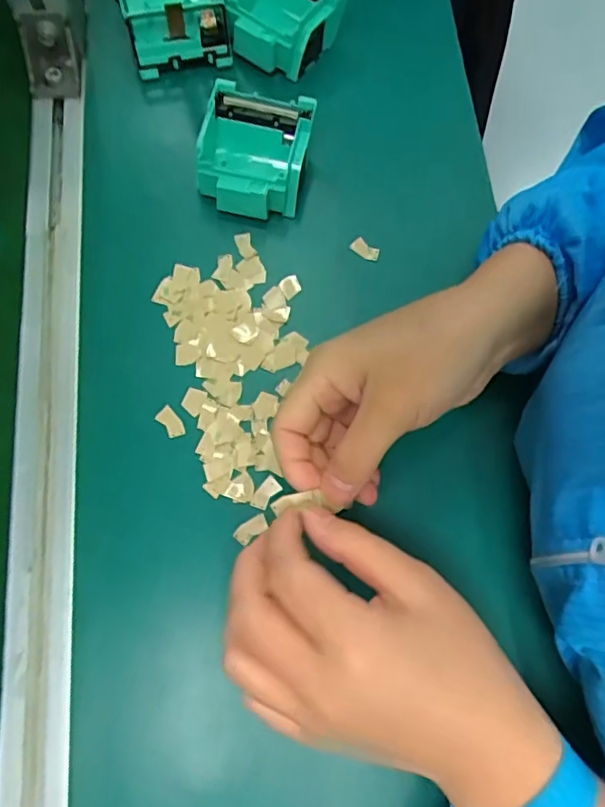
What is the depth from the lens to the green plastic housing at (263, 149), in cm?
40.0
